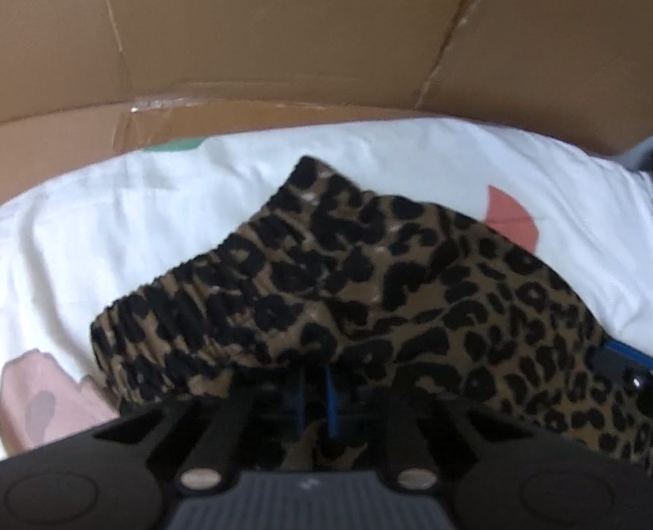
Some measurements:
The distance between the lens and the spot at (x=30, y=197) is 175 mm.
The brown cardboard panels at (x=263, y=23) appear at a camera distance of 177 mm.
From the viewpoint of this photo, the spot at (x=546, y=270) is 179 mm away.
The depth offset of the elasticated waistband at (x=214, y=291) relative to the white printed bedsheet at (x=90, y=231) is -26 mm.
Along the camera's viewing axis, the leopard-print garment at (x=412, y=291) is 159 mm out.
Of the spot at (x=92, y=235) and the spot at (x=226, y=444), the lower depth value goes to the spot at (x=226, y=444).
